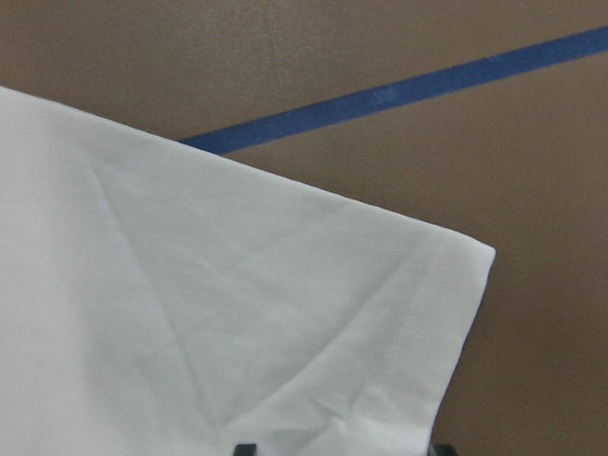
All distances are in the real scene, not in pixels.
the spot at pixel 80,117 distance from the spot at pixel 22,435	124 millimetres
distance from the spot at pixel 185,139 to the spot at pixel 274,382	100 millimetres
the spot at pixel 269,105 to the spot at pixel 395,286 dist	87 millimetres
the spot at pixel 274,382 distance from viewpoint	160 millimetres
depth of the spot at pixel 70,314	168 millimetres
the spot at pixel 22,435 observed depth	162 millimetres
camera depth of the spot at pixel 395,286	163 millimetres
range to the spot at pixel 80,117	178 millimetres
